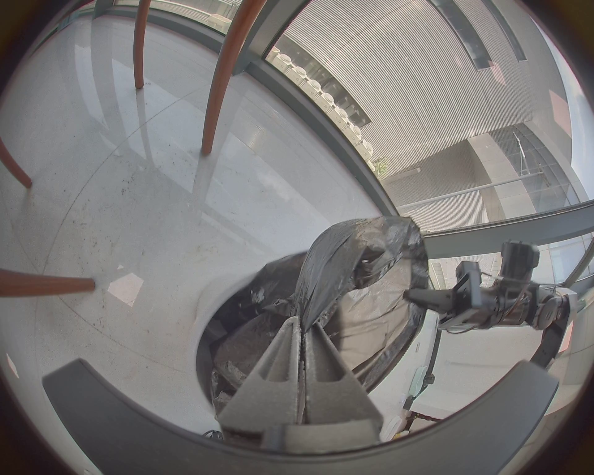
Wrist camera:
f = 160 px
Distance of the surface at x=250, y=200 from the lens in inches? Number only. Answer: 16.7
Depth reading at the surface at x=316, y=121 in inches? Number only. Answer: 23.0
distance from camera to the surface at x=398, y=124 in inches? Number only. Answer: 20.3
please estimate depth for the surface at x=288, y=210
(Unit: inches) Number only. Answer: 19.5
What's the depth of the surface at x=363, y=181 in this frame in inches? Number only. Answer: 29.7
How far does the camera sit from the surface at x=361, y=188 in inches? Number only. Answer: 30.9
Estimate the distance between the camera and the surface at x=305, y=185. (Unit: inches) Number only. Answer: 21.8
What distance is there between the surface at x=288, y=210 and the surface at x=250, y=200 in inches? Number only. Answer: 4.9
